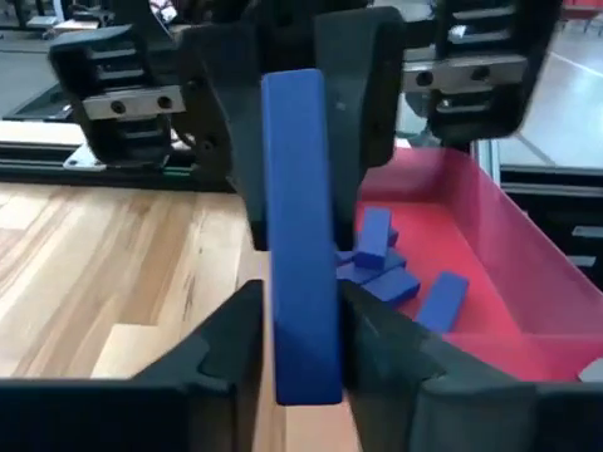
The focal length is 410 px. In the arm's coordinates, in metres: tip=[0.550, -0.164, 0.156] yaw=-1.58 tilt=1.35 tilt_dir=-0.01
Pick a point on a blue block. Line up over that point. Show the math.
Blue block: at (302, 239)
Going straight down, the gripper lands at: (301, 300)
Offset right in the picture ≈ -0.002 m
Offset up in the picture ≈ -0.009 m, after correcting for the viewing angle (in raw pixels, the point is above the landing spot)
Picture right, in the arm's axes = (cos(yaw), sin(yaw)) = (cos(-1.58), sin(-1.58)) = (-0.009, -1.000)
Picture up, in the arm's axes = (-sin(yaw), cos(yaw)) = (1.000, -0.009)
Move = offset right · picture right + offset up · picture up = -0.002 · (-0.009, -1.000) + (-0.009) · (1.000, -0.009) = (-0.009, 0.002) m
Goal = tip + move = (0.550, -0.164) + (-0.009, 0.002) = (0.541, -0.162) m
Distance to move = √((-0.009)² + 0.002²) = 0.009 m
Already lined up (within 0.02 m)? 0.009 < 0.02, so yes
